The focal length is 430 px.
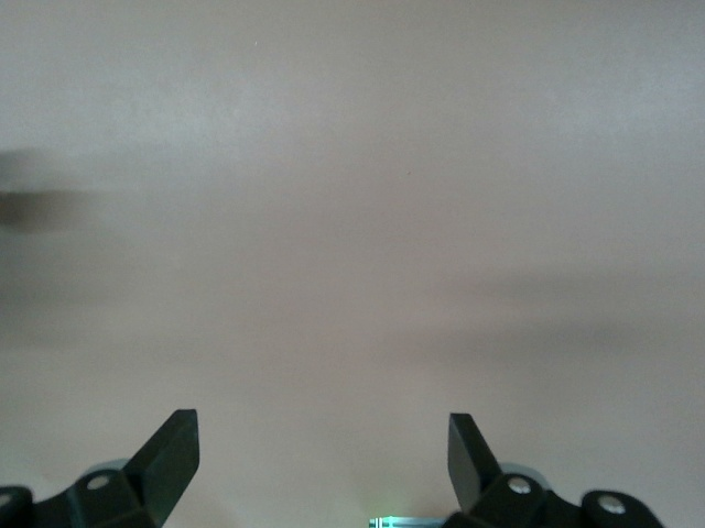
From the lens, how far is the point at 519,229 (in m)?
0.554

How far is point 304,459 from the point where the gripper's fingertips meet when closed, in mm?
532

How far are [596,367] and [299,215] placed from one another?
1.516 feet

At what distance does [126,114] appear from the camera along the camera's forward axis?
0.539 meters

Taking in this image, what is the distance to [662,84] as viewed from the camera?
1.675 ft

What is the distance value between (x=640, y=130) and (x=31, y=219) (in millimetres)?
801

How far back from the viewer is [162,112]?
0.537 m

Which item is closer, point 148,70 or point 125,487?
point 125,487

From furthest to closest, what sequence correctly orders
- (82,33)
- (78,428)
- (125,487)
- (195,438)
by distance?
(78,428) → (82,33) → (195,438) → (125,487)

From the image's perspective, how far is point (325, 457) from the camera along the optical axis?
636mm

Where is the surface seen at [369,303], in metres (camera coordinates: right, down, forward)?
(0.019, 0.051, 0.582)

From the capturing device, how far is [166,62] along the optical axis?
0.524m

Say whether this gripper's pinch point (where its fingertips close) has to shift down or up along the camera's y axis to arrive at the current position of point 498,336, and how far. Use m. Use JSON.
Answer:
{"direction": "down", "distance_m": 0.037}

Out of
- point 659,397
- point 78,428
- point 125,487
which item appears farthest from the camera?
point 78,428

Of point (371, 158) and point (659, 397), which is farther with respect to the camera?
point (659, 397)

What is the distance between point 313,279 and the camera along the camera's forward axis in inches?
22.75

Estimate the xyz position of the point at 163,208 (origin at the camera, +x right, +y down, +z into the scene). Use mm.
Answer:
(-254, -76, 563)

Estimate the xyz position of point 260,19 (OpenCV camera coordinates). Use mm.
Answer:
(-114, -298, 510)

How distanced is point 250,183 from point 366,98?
0.596 ft

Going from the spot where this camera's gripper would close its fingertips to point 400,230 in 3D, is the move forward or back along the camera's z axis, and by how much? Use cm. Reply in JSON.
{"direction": "forward", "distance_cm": 39.6}

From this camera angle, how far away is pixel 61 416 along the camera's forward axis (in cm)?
63.5

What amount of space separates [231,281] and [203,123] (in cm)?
20.8

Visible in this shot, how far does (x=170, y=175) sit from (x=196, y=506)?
509mm

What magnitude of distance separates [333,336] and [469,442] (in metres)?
0.476

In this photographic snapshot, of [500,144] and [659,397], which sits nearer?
[500,144]

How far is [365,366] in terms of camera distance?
60.2 centimetres

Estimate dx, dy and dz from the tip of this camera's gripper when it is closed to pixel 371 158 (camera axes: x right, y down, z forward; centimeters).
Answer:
(3.2, -19.6, 37.8)
